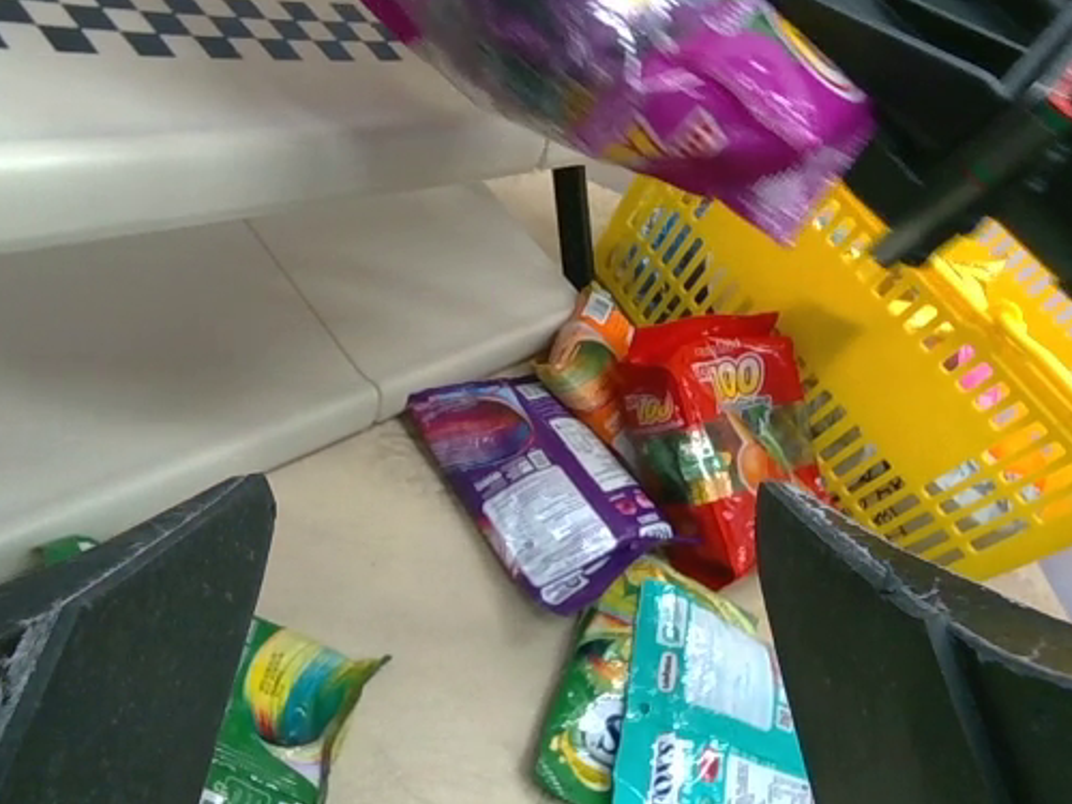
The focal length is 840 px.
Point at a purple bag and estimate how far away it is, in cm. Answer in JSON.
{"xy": [564, 515], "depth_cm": 49.0}
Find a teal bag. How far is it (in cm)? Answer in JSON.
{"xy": [710, 781], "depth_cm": 42.8}
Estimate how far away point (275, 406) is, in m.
0.445
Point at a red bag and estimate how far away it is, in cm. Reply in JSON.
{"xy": [710, 386], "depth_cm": 56.6}
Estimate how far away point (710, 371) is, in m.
0.572
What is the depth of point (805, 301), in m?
0.594
